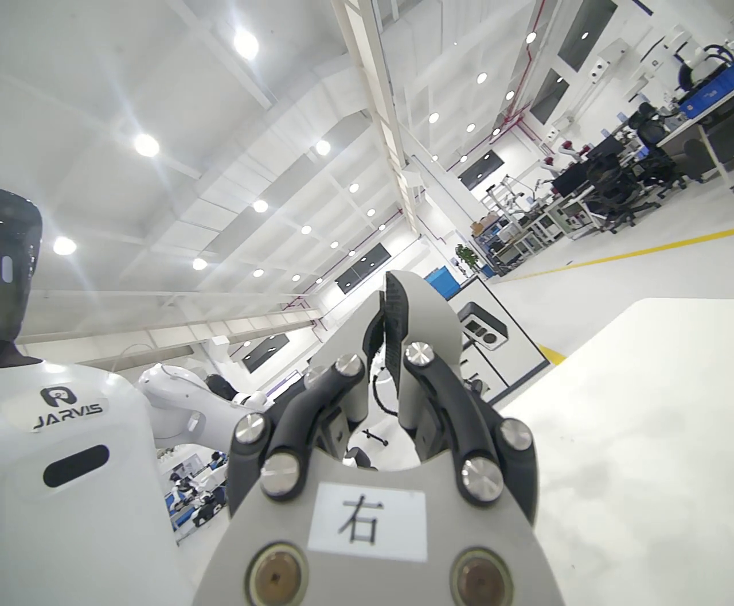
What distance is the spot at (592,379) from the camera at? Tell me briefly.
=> Estimated at 0.50 m.
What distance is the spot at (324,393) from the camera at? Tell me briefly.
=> Estimated at 0.08 m.
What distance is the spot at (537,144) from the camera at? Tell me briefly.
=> Estimated at 6.98 m.
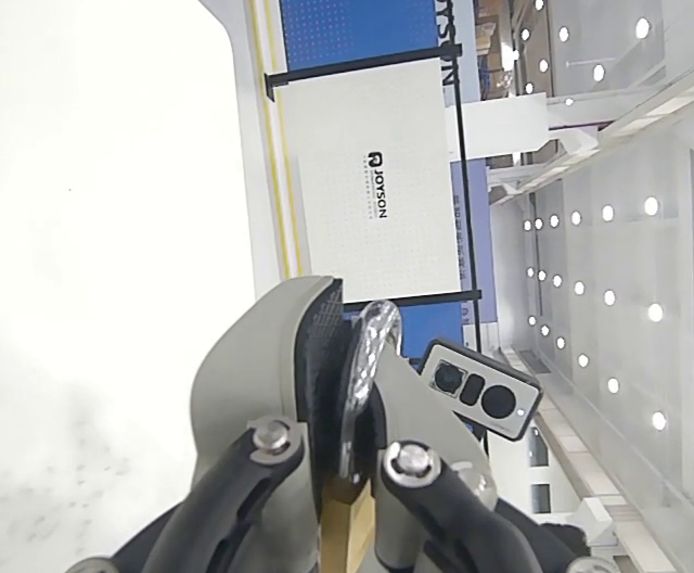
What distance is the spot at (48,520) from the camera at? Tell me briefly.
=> Estimated at 0.32 m.
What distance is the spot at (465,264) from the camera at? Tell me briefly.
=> Estimated at 3.21 m.
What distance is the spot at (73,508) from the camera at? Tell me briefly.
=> Estimated at 0.34 m.
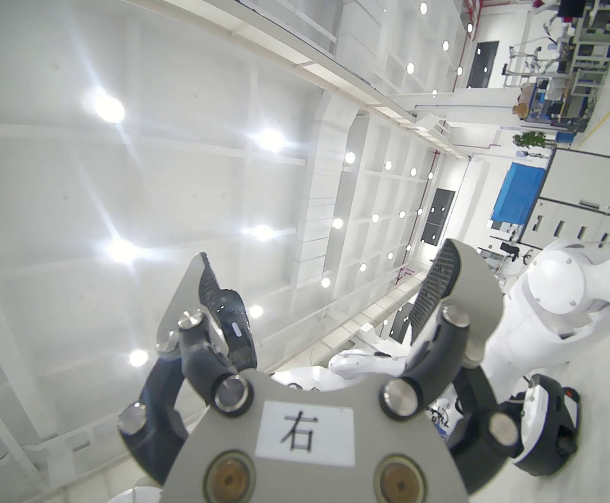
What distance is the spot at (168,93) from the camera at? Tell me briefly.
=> Estimated at 3.07 m.
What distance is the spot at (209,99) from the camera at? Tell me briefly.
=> Estimated at 3.44 m.
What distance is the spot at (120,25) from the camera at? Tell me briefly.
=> Estimated at 2.47 m.
